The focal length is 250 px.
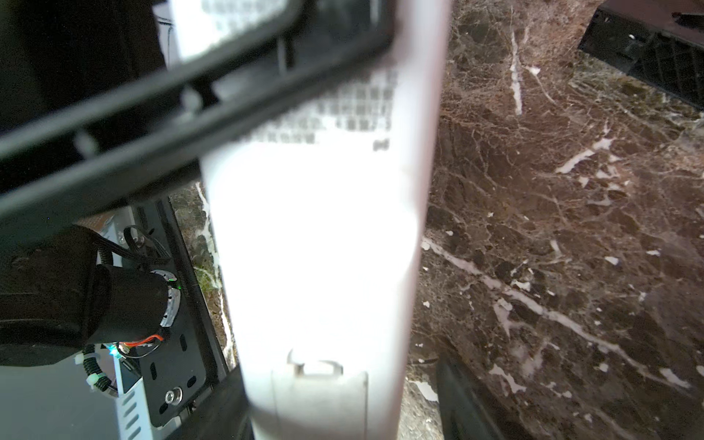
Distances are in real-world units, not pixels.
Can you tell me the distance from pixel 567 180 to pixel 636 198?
37 mm

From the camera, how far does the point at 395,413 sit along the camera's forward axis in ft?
0.23

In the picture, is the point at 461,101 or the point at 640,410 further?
the point at 461,101

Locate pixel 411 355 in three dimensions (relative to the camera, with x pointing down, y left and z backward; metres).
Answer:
(0.085, -0.044, -0.176)

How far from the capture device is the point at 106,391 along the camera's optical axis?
10.24 inches

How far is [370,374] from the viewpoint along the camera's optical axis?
6.3 centimetres

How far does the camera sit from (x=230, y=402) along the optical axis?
2.70 inches

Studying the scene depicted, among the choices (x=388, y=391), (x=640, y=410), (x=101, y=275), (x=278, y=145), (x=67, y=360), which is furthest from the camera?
(x=67, y=360)

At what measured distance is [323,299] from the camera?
57 mm

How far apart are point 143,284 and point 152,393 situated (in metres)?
0.10

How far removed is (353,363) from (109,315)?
243mm

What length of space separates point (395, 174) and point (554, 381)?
0.582 ft

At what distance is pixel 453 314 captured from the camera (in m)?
0.17

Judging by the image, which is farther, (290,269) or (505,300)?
(505,300)

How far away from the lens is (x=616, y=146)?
17.1cm

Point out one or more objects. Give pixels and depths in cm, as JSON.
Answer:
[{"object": "battery cover", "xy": [316, 396], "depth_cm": 6.6}]

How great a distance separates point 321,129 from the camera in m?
0.04

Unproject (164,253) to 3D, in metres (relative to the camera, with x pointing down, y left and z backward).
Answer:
(0.028, 0.210, -0.280)
